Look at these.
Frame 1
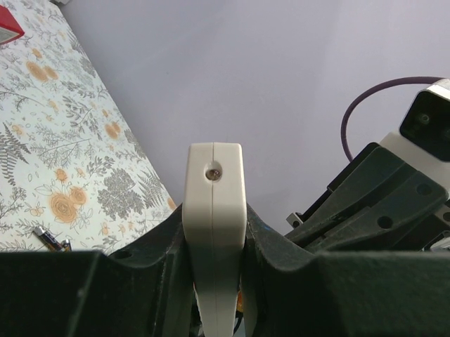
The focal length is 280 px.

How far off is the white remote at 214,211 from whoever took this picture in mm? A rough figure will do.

roughly 80 mm

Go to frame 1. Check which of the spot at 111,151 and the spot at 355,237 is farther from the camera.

the spot at 111,151

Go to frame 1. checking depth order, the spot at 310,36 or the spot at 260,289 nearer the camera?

the spot at 260,289

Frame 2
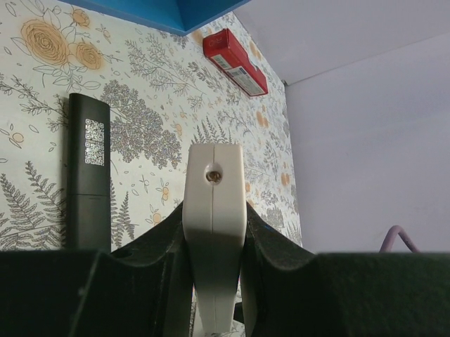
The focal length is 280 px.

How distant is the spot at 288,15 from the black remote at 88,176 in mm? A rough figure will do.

roughly 686 mm

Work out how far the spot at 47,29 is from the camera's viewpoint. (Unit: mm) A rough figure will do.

roughly 240 mm

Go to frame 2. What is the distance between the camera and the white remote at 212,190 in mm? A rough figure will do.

roughly 90 mm

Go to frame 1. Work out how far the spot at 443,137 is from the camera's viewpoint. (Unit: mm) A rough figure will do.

roughly 182 mm

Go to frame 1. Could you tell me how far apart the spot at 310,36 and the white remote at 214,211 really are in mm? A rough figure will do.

roughly 742 mm

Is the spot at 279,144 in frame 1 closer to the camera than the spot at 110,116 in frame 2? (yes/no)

no

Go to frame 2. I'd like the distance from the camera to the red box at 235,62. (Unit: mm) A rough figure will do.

roughly 503 mm

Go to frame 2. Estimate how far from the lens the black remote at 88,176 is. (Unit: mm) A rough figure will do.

roughly 232 mm

